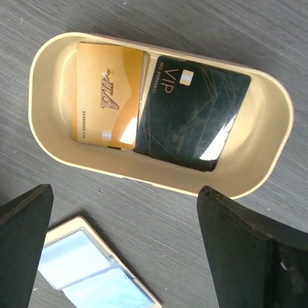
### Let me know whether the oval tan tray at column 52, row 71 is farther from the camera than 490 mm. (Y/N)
N

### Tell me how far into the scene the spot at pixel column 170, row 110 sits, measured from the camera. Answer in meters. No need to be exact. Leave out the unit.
0.24

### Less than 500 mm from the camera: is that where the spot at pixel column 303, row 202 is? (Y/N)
Y

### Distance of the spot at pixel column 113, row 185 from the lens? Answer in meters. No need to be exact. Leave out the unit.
0.28

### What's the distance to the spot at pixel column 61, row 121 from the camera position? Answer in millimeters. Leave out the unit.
245

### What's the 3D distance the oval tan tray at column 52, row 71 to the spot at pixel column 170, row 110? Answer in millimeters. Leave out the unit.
103

